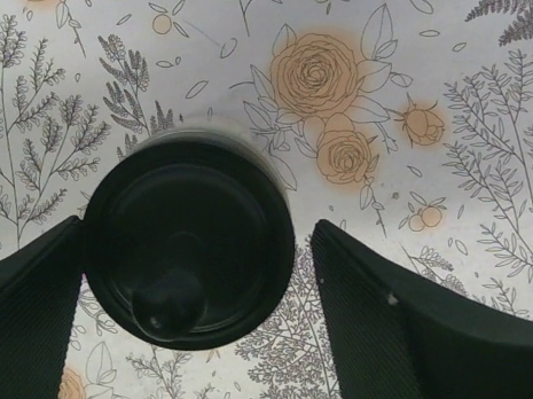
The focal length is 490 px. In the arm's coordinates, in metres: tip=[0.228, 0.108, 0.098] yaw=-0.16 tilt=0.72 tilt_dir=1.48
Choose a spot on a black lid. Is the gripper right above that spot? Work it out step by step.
Black lid: pixel (186, 218)
Going straight down, the gripper lands at: (200, 227)
Error right in the picture ≈ -0.002 m
Error up in the picture ≈ 0.007 m
Picture right, in the arm's axes = (cos(yaw), sin(yaw)) = (cos(-0.16), sin(-0.16)) = (0.987, -0.159)
Picture up, in the arm's axes = (-sin(yaw), cos(yaw)) = (0.159, 0.987)
Move = error right × picture right + error up × picture up = -0.002 × (0.987, -0.159) + 0.007 × (0.159, 0.987) = (-0.001, 0.007) m
Goal = tip + move = (0.228, 0.108) + (-0.001, 0.007) = (0.227, 0.115) m
Length of the move = √((-0.001)² + 0.007²) = 0.007 m
Lined up (within 0.02 m)? 0.007 < 0.02, so yes
